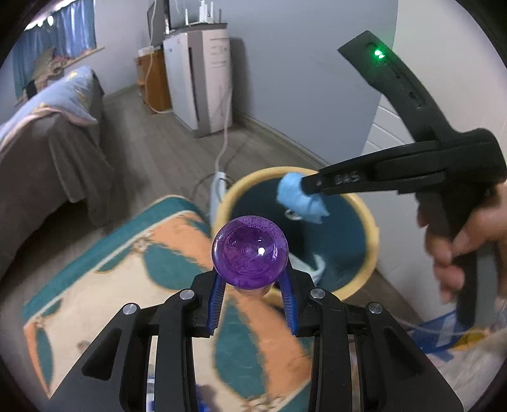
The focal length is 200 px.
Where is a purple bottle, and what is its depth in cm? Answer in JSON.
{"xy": [236, 254], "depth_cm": 9.0}
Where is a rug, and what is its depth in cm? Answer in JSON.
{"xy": [252, 365], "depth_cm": 17.7}
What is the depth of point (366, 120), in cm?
48.9
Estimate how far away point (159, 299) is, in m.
0.23
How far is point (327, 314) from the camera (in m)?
0.06
